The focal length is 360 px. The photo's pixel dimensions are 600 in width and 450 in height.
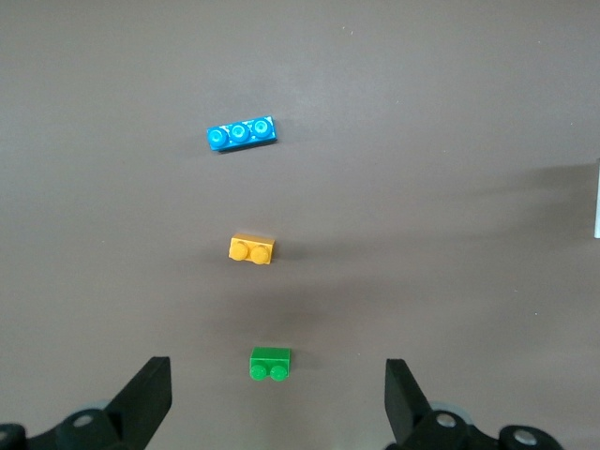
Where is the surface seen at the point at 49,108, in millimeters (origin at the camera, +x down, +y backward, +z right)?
(-182, -543, -383)

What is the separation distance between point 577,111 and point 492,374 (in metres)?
0.447

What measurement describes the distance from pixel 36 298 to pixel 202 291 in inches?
10.98

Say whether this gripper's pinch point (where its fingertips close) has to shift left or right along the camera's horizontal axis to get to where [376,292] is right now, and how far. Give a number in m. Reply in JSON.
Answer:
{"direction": "right", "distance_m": 0.131}

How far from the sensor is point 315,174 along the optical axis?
563mm

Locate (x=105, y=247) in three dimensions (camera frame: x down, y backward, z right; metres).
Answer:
(0.029, -0.584, -0.319)

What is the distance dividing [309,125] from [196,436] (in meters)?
0.576

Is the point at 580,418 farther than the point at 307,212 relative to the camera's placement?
Yes

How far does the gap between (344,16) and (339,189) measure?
250 mm

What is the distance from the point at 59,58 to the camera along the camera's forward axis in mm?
530

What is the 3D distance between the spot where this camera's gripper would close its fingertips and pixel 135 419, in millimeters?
64

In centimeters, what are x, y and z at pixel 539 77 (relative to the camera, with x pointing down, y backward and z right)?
(-22.6, -53.6, 35.2)

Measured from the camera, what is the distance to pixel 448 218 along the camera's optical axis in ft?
1.889

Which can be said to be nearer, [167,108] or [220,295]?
[167,108]

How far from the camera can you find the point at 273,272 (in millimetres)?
592

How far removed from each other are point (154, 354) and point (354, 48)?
1.935 ft

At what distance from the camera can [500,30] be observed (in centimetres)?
52.3

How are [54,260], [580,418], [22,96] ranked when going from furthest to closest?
[580,418], [54,260], [22,96]

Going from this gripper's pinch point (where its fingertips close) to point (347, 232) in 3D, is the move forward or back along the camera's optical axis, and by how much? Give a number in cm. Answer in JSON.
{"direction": "forward", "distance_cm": 41.5}

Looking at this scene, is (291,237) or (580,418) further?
(580,418)

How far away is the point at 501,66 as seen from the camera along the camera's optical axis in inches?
20.97

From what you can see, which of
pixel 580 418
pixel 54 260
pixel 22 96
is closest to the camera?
pixel 22 96

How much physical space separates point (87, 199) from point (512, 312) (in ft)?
2.351

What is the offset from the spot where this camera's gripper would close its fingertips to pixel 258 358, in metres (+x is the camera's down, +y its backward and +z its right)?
(0.146, -0.419, -0.061)

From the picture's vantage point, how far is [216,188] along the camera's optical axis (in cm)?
56.6

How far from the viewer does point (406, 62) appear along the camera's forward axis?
532 mm

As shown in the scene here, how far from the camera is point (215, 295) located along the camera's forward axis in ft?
1.967
